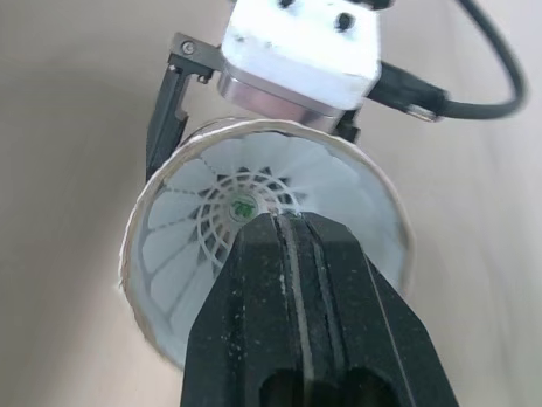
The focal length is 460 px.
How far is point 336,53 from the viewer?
0.442ft

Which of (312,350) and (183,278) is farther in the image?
(183,278)

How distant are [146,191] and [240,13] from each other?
0.195ft

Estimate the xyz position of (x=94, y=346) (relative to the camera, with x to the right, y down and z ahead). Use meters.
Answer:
(-0.080, 0.065, 0.208)

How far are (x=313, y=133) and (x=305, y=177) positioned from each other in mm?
16

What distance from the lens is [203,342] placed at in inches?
2.44

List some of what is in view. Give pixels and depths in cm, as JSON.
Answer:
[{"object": "white shuttlecock", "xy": [194, 242], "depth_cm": 13.3}]

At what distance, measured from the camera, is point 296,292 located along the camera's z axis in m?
0.066

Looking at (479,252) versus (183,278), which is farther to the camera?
(479,252)

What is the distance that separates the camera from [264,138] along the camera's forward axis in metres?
0.128

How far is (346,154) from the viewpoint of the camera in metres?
0.125

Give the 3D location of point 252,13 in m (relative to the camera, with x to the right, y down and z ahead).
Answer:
(-0.006, -0.056, 0.135)

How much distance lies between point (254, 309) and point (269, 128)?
7.0 cm

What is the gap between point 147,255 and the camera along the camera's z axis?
12.0cm

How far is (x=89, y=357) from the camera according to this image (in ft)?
0.673

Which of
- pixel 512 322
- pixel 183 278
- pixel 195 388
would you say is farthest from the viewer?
pixel 512 322

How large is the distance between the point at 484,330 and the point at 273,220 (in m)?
0.246

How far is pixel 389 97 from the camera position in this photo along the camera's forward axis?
0.152 metres
